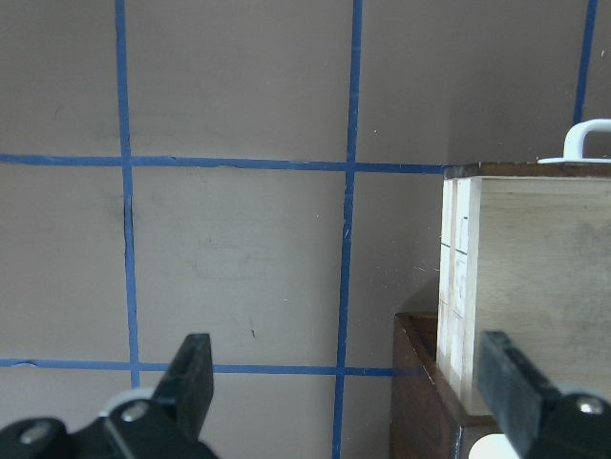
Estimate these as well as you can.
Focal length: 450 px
Which of the two, the surface at column 575, row 238 or the surface at column 340, row 278, is further from the camera? Reply in plain English. The surface at column 340, row 278, by depth.
How far back from the lens is the surface at column 265, row 392? Reply in plain English. 52.3 centimetres from the camera.
Could you estimate how far the surface at column 27, row 206 is from the camera? Reply in plain English. The depth is 48.1 centimetres.
what is distance of the surface at column 440, row 125 to the camera
Reply in plain English. I'd estimate 47.3 centimetres.
